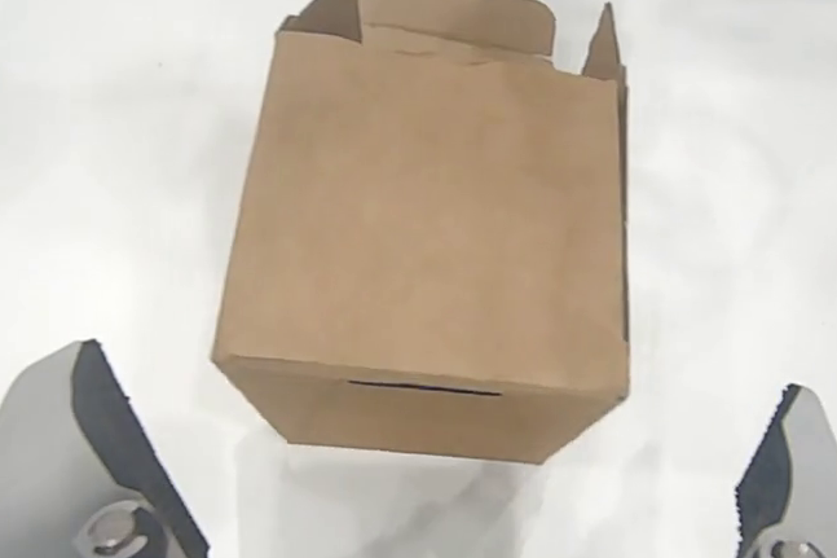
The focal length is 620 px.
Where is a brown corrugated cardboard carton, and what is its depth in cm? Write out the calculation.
Position in the image: (427, 282)
Opposite edges: (243, 193), (623, 250)
Size in the image = sqrt((623 - 243)^2 + (250 - 193)^2) = 384 px
Physical size ≈ 7.9 cm
Depth = focal length * physical size / size in the image = 620 * 7.9 / 384 = 12.8 cm
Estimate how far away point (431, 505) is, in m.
0.190
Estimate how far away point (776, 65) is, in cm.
26.7
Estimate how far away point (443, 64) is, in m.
0.141
